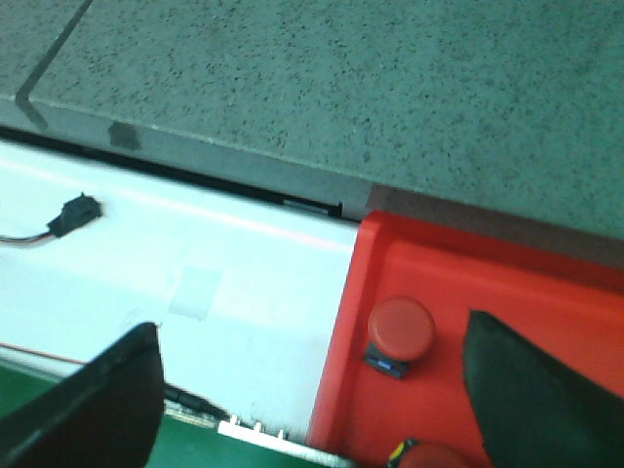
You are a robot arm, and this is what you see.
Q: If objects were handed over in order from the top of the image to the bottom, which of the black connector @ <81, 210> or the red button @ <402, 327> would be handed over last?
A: the red button
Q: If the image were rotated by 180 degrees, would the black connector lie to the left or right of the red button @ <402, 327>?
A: right
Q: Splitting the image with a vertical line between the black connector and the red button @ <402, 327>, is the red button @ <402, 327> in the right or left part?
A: right
